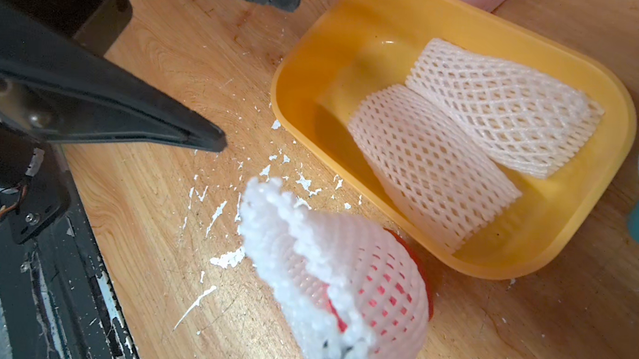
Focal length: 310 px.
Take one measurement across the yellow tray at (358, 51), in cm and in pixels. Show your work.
True size ≈ 24.7 cm
Edges: (327, 11), (587, 214)
Apparent size = √((587 − 327)² + (214 − 11)²) = 330 px
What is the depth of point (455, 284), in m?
0.242
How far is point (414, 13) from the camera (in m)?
0.287
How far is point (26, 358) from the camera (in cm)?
31.0
